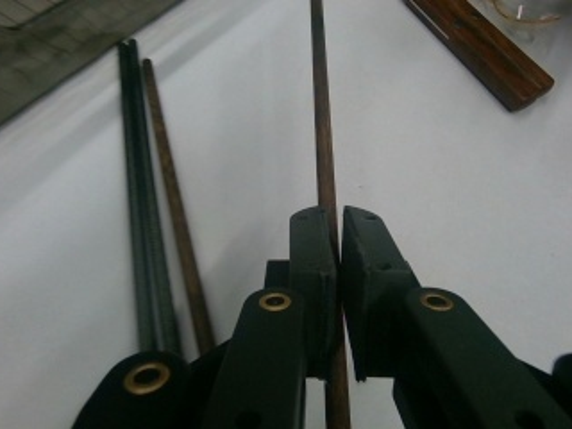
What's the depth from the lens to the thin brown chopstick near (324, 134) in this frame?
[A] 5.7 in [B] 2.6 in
A
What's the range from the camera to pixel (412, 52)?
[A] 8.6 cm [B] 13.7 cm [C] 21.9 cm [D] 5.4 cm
C
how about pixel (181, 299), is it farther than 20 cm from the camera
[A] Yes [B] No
B
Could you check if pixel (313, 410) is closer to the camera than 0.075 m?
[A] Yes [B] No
B
